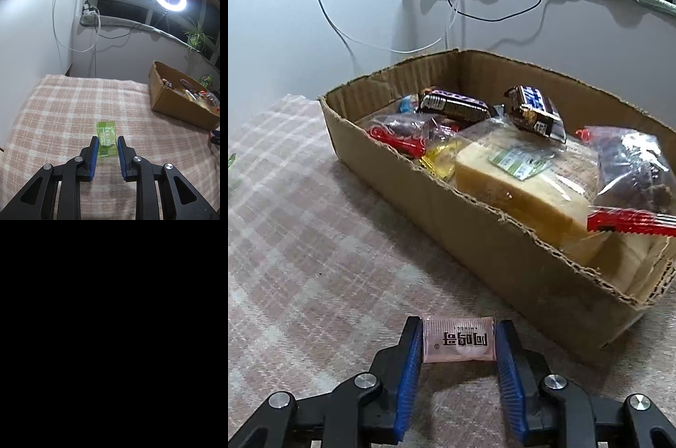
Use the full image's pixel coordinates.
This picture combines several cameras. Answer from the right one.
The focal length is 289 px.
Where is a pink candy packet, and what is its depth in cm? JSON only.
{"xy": [458, 345], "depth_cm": 12.7}
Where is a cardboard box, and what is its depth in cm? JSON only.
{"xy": [502, 239], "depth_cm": 10.9}
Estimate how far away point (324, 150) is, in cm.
25.1
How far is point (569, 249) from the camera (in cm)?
14.0
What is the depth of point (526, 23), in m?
0.447
